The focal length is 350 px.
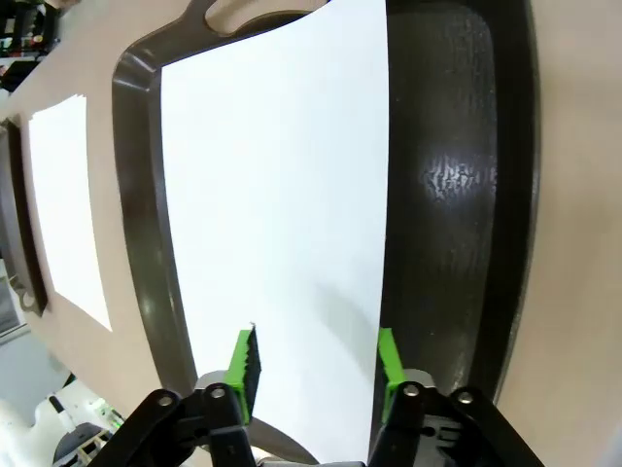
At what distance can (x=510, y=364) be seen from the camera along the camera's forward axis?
171 millimetres

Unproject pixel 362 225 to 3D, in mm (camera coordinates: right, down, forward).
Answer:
(25, -10, 191)

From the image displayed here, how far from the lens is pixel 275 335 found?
0.809ft

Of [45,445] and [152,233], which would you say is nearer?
[152,233]

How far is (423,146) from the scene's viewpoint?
6.45 inches

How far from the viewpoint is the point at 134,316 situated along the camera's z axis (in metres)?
0.353

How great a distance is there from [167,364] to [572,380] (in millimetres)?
334

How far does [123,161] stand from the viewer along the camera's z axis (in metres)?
0.250

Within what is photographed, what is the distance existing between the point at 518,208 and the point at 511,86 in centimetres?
5.8

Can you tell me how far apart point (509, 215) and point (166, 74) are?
249 millimetres

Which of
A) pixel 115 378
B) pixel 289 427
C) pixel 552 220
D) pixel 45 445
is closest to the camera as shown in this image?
pixel 552 220

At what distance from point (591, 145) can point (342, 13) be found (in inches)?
5.62

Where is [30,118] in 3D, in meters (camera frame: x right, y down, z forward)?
(-0.455, -0.199, 0.403)

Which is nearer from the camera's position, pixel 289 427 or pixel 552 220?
pixel 552 220

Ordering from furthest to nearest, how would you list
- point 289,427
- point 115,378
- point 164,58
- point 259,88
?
point 115,378 > point 289,427 > point 164,58 > point 259,88

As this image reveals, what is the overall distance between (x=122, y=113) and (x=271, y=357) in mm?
226

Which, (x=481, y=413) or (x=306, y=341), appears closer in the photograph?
(x=481, y=413)

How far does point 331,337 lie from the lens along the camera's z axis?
22.3 cm

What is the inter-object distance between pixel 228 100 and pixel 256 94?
0.074 ft

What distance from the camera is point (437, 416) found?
0.090 metres

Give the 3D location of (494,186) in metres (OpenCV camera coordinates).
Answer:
(0.085, -0.027, 0.152)

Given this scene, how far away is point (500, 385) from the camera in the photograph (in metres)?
0.154

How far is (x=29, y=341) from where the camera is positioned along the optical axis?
3.194 metres
